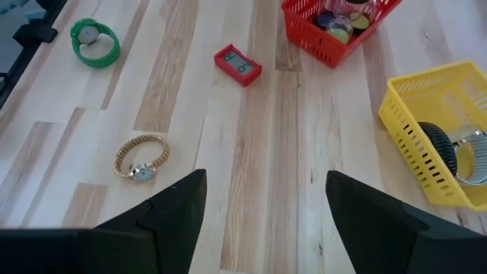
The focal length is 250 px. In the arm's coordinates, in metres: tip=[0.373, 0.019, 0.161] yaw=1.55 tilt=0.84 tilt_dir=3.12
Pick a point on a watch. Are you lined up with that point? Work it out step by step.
Watch: at (87, 29)
Where the gripper would land if lowered vertically: (252, 230)
Gap right in the picture: about -0.238 m
Gap up in the picture: about 0.269 m
Picture right, in the arm's axes = (cos(yaw), sin(yaw)) = (cos(1.55), sin(1.55)) = (0.021, 1.000)
Picture up, in the arm's axes = (-sin(yaw), cos(yaw)) = (-1.000, 0.021)
Move = gap right * picture right + gap up * picture up = -0.238 * (0.021, 1.000) + 0.269 * (-1.000, 0.021) = (-0.274, -0.232) m
Goal = tip + move = (0.373, 0.019) + (-0.274, -0.232) = (0.099, -0.213) m
Distance to move = sqrt((-0.274)^2 + (-0.232)^2) = 0.359 m
Lined up (within 0.02 m)? 0.359 >= 0.02, so no
